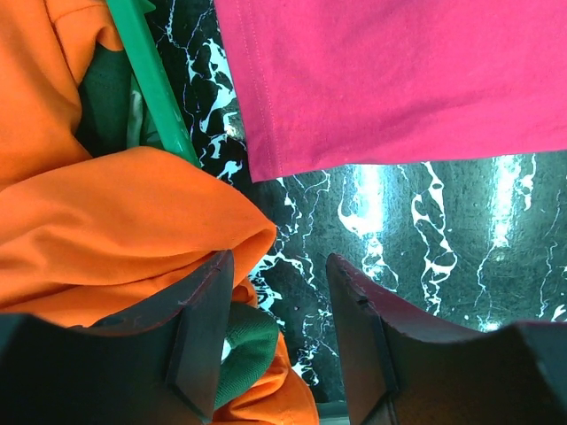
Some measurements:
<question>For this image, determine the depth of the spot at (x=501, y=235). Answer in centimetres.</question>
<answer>I'd estimate 26 centimeters.</answer>
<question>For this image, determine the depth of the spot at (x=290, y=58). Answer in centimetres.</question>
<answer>I'd estimate 22 centimeters.</answer>
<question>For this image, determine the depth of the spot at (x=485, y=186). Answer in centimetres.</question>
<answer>I'd estimate 25 centimeters.</answer>
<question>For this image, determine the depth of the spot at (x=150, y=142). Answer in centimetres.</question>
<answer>I'd estimate 23 centimeters.</answer>
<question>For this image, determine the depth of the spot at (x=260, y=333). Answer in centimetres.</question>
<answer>I'd estimate 17 centimeters.</answer>
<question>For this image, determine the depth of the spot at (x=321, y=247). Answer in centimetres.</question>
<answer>I'd estimate 27 centimeters.</answer>
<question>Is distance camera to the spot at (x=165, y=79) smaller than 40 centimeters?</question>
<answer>yep</answer>
